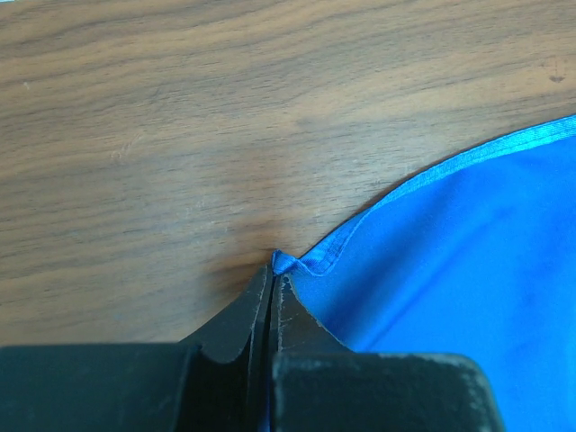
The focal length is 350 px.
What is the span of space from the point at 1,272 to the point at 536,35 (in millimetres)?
254

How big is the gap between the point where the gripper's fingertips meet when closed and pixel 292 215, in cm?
2.7

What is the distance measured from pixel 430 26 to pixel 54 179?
0.174m

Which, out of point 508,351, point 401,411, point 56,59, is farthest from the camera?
point 508,351

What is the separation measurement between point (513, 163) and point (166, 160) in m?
0.153

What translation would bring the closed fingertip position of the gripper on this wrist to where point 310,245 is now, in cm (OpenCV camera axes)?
(1.6, -1.3, 0.6)

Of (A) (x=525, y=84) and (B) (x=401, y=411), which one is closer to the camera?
(B) (x=401, y=411)

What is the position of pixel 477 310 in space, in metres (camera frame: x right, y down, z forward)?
(0.084, 0.042, 0.160)

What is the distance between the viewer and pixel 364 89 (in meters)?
0.152

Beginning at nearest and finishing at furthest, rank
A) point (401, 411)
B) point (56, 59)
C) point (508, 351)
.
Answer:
1. point (401, 411)
2. point (56, 59)
3. point (508, 351)

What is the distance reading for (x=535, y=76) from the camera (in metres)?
0.157

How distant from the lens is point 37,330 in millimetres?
147

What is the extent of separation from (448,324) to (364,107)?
0.343ft

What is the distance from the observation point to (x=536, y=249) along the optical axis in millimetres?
160

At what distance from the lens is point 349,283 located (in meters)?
0.155

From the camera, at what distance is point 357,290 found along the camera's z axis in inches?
6.10

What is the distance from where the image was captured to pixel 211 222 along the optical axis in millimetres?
150

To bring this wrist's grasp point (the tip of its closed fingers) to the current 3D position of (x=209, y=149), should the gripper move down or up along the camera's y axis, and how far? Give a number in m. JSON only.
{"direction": "up", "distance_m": 0.054}

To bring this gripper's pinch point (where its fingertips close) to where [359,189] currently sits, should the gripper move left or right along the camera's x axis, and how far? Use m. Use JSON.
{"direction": "right", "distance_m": 0.037}

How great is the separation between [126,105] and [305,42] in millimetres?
80

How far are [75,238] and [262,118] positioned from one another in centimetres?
9.4

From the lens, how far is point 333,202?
0.503ft

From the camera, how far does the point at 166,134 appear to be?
0.147m

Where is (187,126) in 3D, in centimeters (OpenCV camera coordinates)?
(-4.5, -3.9, 14.7)

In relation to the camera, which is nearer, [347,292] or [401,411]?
[401,411]

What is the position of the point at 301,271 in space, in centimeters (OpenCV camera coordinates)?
(0.3, 2.3, 15.1)

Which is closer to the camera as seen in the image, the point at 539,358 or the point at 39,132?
the point at 39,132
